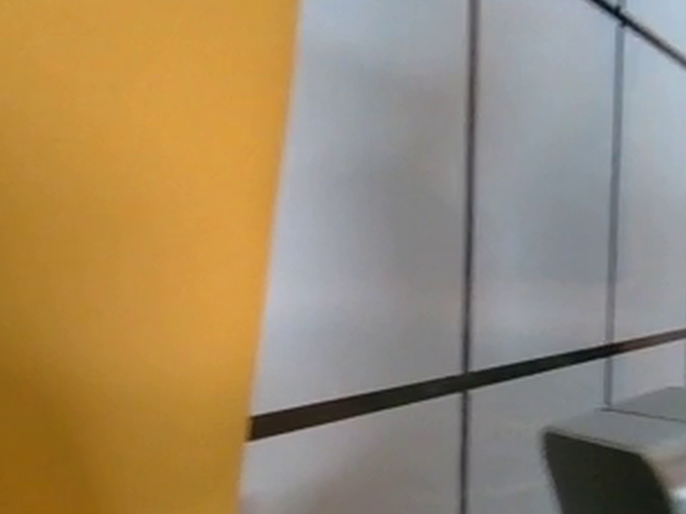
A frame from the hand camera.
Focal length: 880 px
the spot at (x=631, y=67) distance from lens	12 in
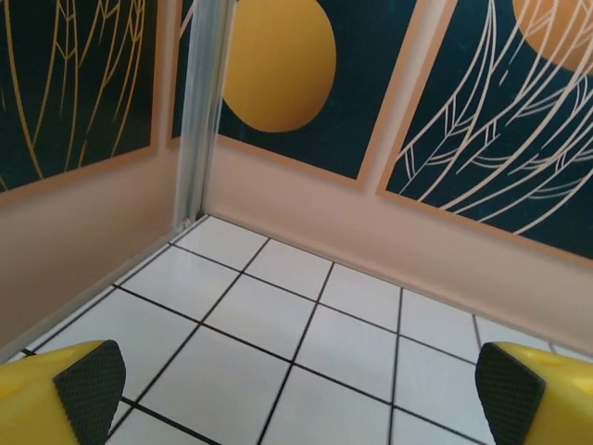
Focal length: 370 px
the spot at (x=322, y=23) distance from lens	17 in
